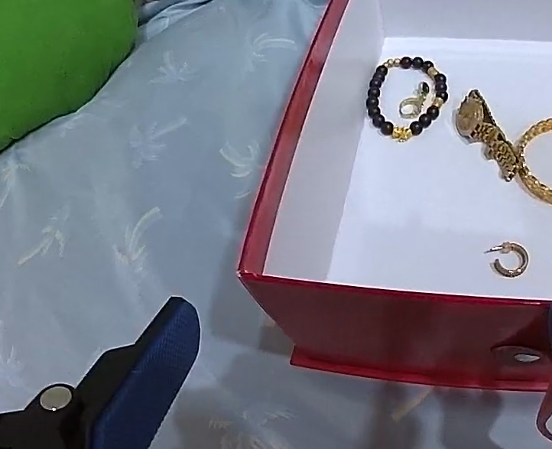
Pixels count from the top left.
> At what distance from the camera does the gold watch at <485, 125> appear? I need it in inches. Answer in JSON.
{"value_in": 9.7}
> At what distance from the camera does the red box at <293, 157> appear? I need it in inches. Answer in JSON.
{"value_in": 7.3}
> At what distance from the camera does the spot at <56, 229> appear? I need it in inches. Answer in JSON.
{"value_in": 12.1}
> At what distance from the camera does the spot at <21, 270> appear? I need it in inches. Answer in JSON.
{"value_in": 11.6}
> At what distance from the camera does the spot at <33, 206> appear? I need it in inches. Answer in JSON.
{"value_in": 13.0}
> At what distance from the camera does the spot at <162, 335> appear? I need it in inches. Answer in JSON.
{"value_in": 3.9}
